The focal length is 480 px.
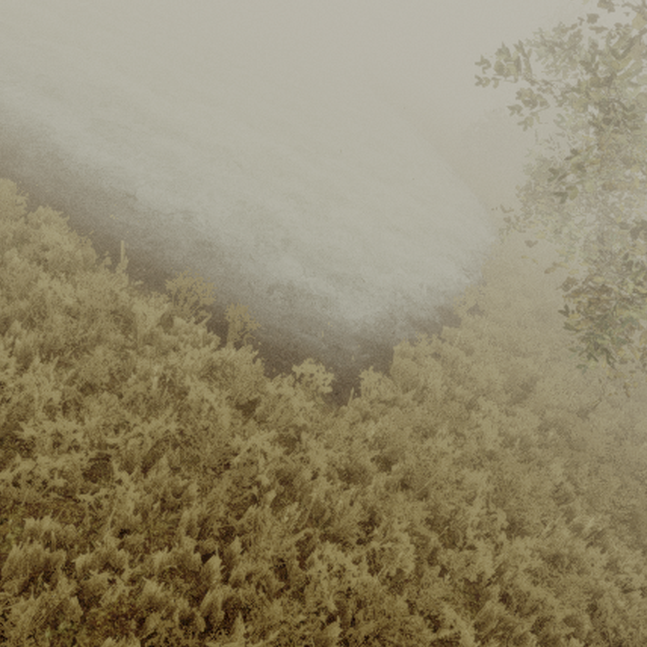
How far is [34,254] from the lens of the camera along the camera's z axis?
22.9 feet

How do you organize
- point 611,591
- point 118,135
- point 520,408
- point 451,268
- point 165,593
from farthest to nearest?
point 451,268 → point 118,135 → point 520,408 → point 611,591 → point 165,593

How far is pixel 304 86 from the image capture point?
1262 inches

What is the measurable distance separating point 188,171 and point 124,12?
22397mm

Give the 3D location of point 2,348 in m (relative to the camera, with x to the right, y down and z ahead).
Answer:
(-3.06, 0.21, 4.77)

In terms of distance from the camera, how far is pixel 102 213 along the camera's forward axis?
28.2 feet

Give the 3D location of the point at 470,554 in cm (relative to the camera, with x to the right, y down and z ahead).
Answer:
(158, 241, 537)

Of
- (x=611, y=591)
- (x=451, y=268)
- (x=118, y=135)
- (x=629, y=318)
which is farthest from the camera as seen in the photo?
(x=451, y=268)

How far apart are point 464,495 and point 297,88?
99.9 ft

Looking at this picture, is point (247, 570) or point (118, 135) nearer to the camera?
point (247, 570)

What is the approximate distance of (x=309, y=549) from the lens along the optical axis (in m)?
5.15

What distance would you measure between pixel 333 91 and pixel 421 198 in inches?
795

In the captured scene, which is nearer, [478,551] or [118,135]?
[478,551]

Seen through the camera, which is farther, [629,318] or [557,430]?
[557,430]

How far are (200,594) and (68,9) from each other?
26.3 m

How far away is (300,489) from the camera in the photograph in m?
5.65

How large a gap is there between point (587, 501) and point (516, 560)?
238 cm

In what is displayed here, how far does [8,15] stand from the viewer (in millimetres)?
16454

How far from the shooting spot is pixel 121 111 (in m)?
13.5
